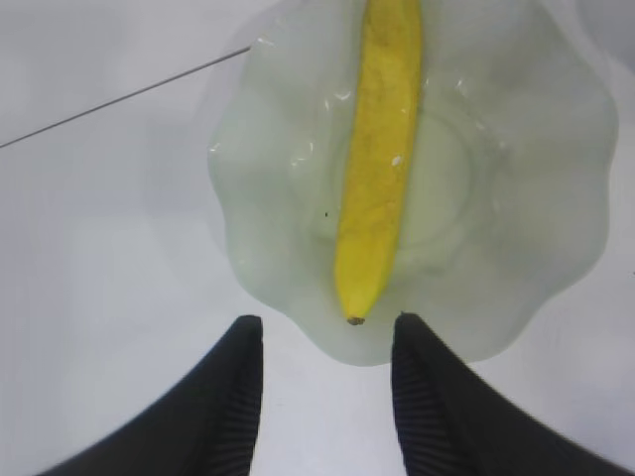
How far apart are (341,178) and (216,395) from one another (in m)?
0.247

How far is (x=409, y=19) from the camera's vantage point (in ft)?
0.872

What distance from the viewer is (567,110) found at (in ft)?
0.867

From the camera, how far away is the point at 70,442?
352 millimetres

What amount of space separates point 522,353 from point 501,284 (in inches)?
2.40

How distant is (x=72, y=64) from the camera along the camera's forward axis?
36.1cm

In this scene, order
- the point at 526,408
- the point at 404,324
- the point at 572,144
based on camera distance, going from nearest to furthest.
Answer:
the point at 404,324 < the point at 572,144 < the point at 526,408

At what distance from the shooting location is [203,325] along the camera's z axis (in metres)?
0.339

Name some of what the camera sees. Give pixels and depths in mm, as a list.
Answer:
- yellow banana (378, 170): 285 mm
- pale green wavy plate (516, 197): 293 mm

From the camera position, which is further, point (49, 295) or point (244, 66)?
point (49, 295)

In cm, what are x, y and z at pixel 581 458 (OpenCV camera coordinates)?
(3.4, 3.1, 6.4)

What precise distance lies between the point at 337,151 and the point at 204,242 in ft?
0.368

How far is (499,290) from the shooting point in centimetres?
27.2

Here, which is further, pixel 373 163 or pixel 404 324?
pixel 373 163

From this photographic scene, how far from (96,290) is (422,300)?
0.229 metres

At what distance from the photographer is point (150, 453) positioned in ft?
0.214

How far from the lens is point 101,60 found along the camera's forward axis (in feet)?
1.171

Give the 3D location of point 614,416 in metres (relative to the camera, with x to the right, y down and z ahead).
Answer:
(0.177, 0.117, 0.295)
